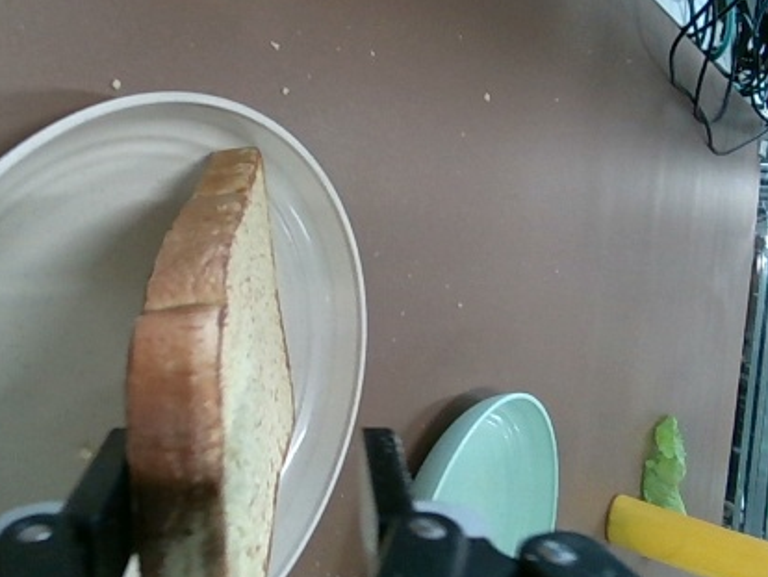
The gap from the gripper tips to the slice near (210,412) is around 4 cm.
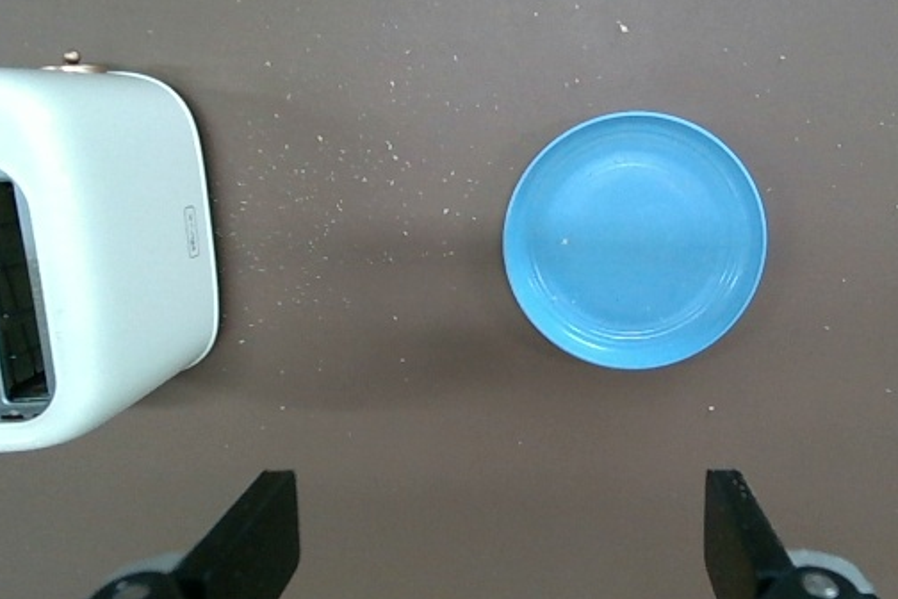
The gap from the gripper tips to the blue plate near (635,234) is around 38 cm.
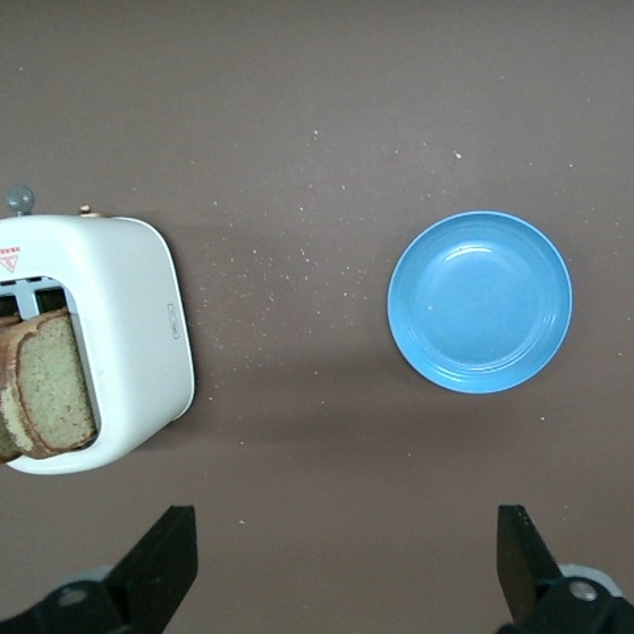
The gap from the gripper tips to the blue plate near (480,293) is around 43 cm.
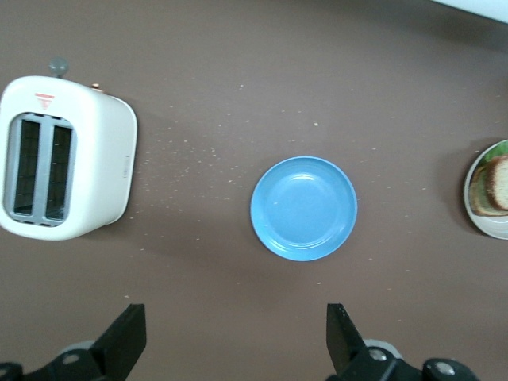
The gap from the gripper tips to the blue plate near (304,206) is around 44 cm.
